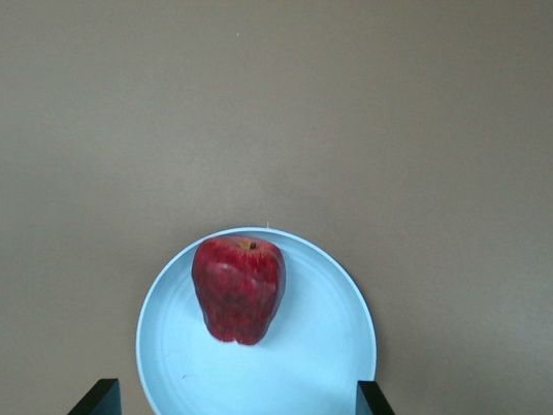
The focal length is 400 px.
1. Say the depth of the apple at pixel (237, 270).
~27 cm.
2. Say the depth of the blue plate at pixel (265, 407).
~34 cm.
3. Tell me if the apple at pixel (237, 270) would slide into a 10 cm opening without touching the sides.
Yes.
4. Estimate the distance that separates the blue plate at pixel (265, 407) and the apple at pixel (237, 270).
~14 cm.
